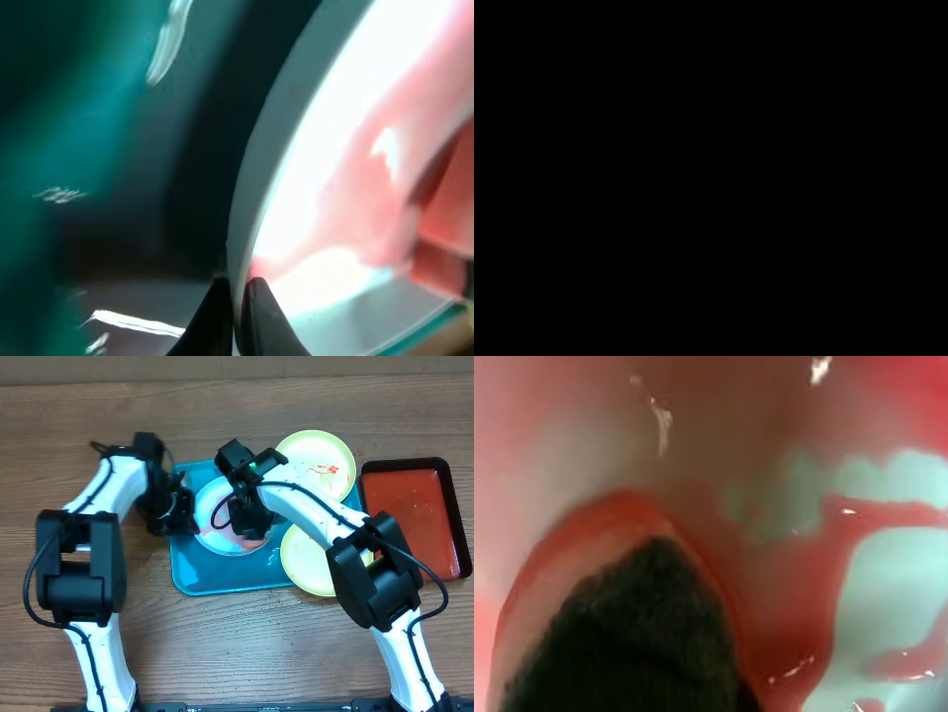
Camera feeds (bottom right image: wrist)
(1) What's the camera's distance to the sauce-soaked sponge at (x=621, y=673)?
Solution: ~0.081 m
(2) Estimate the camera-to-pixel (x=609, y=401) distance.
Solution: ~0.079 m
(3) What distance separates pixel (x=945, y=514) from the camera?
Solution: ~0.087 m
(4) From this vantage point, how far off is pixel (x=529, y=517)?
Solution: ~0.087 m
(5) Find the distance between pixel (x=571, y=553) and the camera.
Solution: ~0.085 m
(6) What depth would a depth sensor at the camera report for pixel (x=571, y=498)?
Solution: ~0.086 m
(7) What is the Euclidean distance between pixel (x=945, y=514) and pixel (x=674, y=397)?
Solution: ~0.058 m
